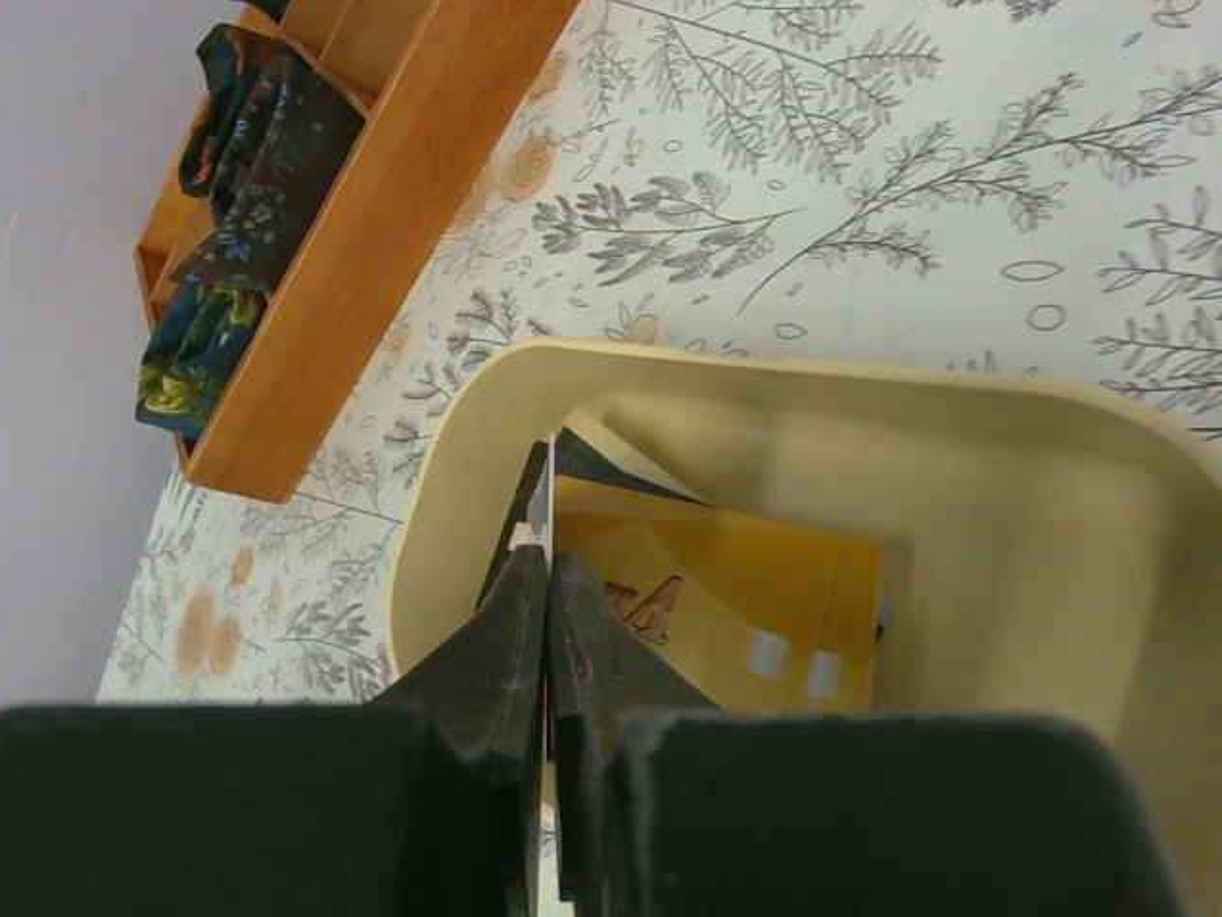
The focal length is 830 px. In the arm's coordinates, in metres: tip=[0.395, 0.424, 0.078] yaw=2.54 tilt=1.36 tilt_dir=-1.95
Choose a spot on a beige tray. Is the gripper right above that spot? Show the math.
Beige tray: at (1098, 593)
Spot straight below the gripper: (699, 609)
Error right in the picture ≈ 0.069 m
Error up in the picture ≈ -0.006 m
Picture right, in the arm's axes = (cos(yaw), sin(yaw)) = (cos(2.54), sin(2.54)) = (-0.824, 0.566)
Picture up, in the arm's axes = (-sin(yaw), cos(yaw)) = (-0.566, -0.824)
Move = error right × picture right + error up × picture up = 0.069 × (-0.824, 0.566) + (-0.006) × (-0.566, -0.824) = (-0.053, 0.044) m
Goal = tip + move = (0.395, 0.424) + (-0.053, 0.044) = (0.342, 0.468) m
Distance to move = √((-0.053)² + 0.044²) = 0.069 m
Lined up (within 0.02 m)? 0.069 ≥ 0.02, so no
